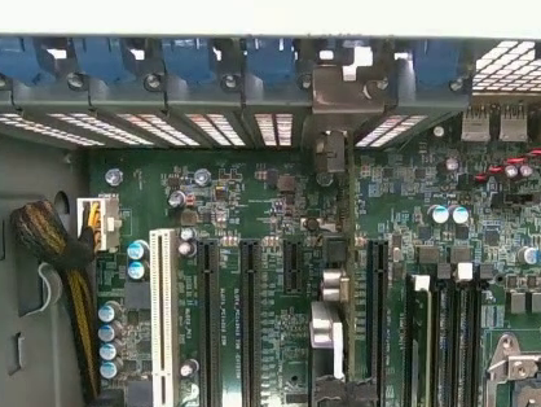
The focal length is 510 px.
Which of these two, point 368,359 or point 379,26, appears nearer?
point 379,26

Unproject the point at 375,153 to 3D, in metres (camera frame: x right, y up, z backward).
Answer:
(0.051, 0.024, -0.247)

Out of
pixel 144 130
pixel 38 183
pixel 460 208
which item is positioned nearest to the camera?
pixel 144 130

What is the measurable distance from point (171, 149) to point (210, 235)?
0.147 feet

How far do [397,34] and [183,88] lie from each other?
0.064m

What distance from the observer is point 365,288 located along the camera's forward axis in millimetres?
245

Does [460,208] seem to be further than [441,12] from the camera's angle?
Yes

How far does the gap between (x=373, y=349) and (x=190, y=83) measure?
0.537ft

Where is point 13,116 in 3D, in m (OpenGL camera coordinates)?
(-0.076, 0.026, -0.159)

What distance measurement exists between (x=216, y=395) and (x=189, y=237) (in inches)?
3.14

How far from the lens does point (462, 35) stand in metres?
0.097

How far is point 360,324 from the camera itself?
24.5 centimetres

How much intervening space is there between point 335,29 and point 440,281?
6.43 inches

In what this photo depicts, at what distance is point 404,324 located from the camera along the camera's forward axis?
0.244m

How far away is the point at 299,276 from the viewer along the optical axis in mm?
245

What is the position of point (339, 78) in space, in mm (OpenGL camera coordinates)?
(19, 33, -139)

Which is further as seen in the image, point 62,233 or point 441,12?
point 62,233

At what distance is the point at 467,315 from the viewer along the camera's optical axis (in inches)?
9.48

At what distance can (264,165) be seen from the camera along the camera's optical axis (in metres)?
0.249

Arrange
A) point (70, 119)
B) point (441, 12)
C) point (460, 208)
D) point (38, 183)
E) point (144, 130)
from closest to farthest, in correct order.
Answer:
point (441, 12) → point (70, 119) → point (144, 130) → point (38, 183) → point (460, 208)

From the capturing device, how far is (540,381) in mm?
240

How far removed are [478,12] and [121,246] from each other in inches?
7.82

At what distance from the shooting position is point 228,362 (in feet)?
0.814
